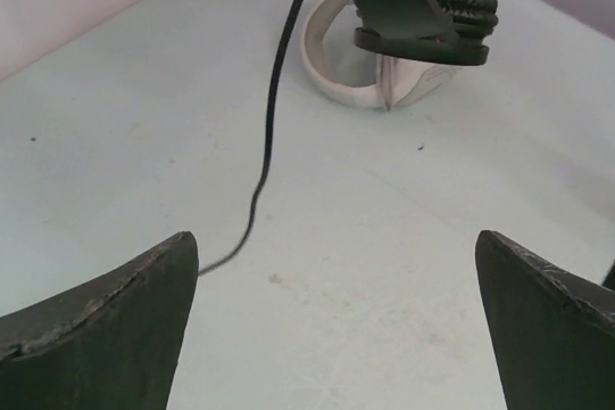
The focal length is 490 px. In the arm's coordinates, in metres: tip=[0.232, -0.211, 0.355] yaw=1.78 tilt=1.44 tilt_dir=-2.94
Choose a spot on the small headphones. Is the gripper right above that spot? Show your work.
Small headphones: pixel (407, 79)
Spot straight below the gripper: (318, 403)
Gap right in the image ≈ 0.092 m
Gap up in the image ≈ 0.337 m
Image right, in the arm's axes = (cos(yaw), sin(yaw)) = (cos(1.78), sin(1.78)) = (-0.208, 0.978)
Image up, in the arm's axes = (-sin(yaw), cos(yaw)) = (-0.978, -0.208)
Move = gap right × image right + gap up × image up = 0.092 × (-0.208, 0.978) + 0.337 × (-0.978, -0.208) = (-0.349, 0.020) m
New position = tip + move = (0.232, -0.211) + (-0.349, 0.020) = (-0.117, -0.191) m
Distance to move = √((-0.349)² + 0.020²) = 0.350 m
Lined up (within 0.02 m)? 0.350 ≥ 0.02, so no
